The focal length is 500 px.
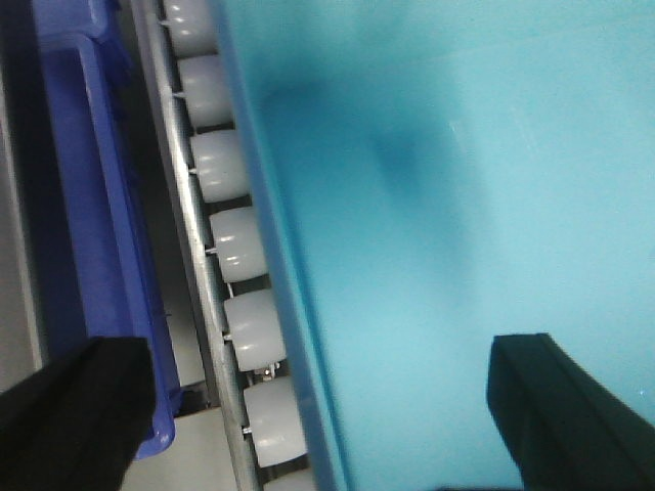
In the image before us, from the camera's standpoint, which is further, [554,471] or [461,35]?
[461,35]

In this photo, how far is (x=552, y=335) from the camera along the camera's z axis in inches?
8.78

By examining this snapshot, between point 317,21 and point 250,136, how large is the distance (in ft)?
0.287

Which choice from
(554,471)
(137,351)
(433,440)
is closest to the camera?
(554,471)

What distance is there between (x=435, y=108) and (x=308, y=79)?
0.200 feet

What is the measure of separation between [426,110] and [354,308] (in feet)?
0.322

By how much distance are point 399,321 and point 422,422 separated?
43 mm

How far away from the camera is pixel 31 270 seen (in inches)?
8.52

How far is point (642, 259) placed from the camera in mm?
232

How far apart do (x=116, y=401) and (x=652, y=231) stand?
238mm

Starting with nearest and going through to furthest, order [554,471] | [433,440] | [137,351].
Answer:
[554,471] < [137,351] < [433,440]

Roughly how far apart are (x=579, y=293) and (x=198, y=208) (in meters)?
0.175

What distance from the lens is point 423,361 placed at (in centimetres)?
21.9

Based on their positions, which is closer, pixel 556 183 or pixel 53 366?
pixel 53 366

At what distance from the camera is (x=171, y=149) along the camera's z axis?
0.234 metres

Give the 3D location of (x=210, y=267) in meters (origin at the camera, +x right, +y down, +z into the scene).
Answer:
(-0.046, 0.020, 0.221)

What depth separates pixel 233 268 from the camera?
8.62 inches

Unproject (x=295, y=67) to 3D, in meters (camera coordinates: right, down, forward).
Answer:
(-0.009, -0.068, 0.221)

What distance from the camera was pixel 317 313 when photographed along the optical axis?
22.3 centimetres

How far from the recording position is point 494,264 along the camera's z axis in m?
0.226

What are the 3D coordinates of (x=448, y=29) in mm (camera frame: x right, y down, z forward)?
(59, -85, 224)

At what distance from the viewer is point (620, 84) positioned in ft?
0.799
